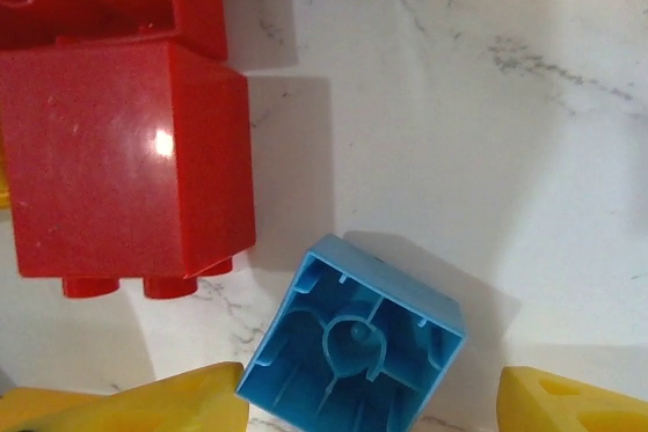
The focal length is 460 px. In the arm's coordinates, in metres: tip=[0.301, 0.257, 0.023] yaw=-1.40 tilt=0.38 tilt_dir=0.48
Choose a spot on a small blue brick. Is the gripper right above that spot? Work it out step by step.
Small blue brick: pixel (362, 342)
Going straight down, the gripper lands at: (374, 384)
Gap right in the picture ≈ -0.002 m
Gap up in the picture ≈ 0.010 m
Picture right, in the arm's axes = (cos(yaw), sin(yaw)) = (cos(-1.40), sin(-1.40)) = (0.170, -0.985)
Picture up, in the arm's axes = (-sin(yaw), cos(yaw)) = (0.985, 0.170)
Move = gap right × picture right + gap up × picture up = -0.002 × (0.170, -0.985) + 0.010 × (0.985, 0.170) = (0.010, 0.004) m
Target = tip + move = (0.301, 0.257) + (0.010, 0.004) = (0.311, 0.261) m
Distance to move = √(0.010² + 0.004²) = 0.011 m
Lined up (within 0.02 m)? 0.011 < 0.02, so yes
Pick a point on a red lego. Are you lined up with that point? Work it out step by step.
Red lego: pixel (128, 134)
Going straight down, the gripper lands at: (374, 384)
Gap right in the picture ≈ -0.037 m
Gap up in the picture ≈ 0.049 m
Picture right, in the arm's axes = (cos(yaw), sin(yaw)) = (cos(-1.40), sin(-1.40)) = (0.170, -0.985)
Picture up, in the arm's axes = (-sin(yaw), cos(yaw)) = (0.985, 0.170)
Move = gap right × picture right + gap up × picture up = -0.037 × (0.170, -0.985) + 0.049 × (0.985, 0.170) = (0.042, 0.045) m
Target = tip + move = (0.301, 0.257) + (0.042, 0.045) = (0.343, 0.302) m
Distance to move = √(0.042² + 0.045²) = 0.062 m
Lined up (within 0.02 m)? 0.062 ≥ 0.02, so no
